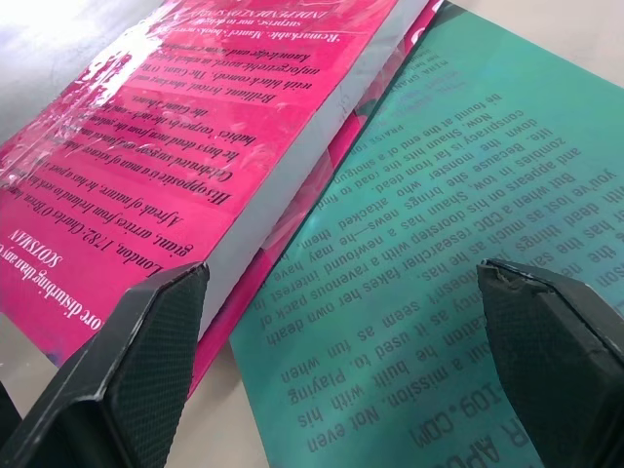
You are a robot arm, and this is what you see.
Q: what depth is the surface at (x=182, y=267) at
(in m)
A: roughly 0.092 metres
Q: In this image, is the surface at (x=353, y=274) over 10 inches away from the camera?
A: no
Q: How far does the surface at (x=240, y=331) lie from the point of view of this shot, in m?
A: roughly 0.121 metres
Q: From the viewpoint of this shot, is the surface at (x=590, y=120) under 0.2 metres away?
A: yes
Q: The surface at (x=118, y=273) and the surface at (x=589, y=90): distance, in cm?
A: roughly 17.4 centimetres
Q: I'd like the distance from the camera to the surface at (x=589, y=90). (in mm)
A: roughly 140 millimetres
